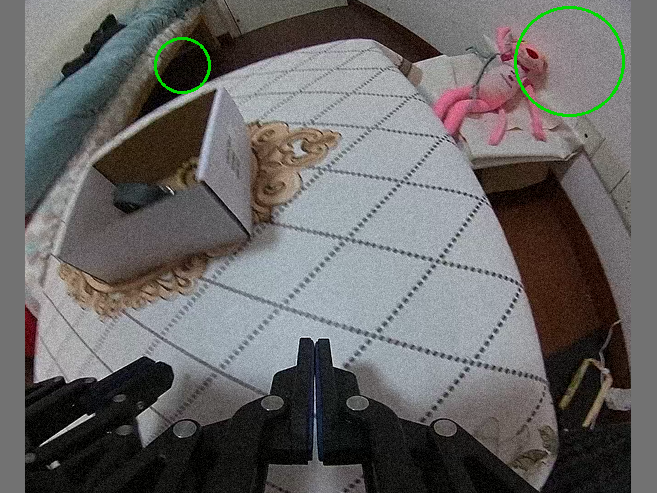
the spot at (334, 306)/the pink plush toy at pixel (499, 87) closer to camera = The spot at (334, 306).
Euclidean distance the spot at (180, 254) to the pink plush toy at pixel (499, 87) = 727 millimetres.
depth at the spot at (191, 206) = 161 millimetres.
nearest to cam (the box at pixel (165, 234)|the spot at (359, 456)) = The spot at (359, 456).
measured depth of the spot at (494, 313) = 147 millimetres.
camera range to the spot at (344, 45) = 329 millimetres.
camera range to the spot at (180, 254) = 205 millimetres.
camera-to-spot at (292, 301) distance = 177 millimetres.
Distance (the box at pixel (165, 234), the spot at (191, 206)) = 38 millimetres.
